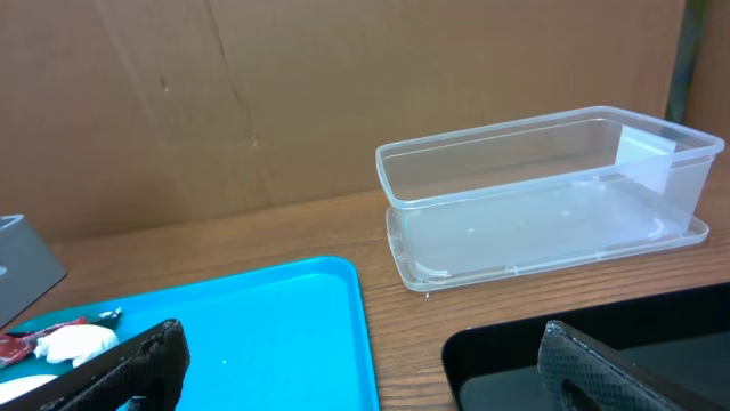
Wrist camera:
Estimate how far from the lens pixel (492, 134) is. (Unit: m) Leave out the unit.
0.486
closer to camera: pixel (71, 246) or pixel (633, 64)?
pixel (633, 64)
Please estimate how far pixel (564, 244) lies from pixel (71, 246). (Unit: m) Leave out the unit.
0.781
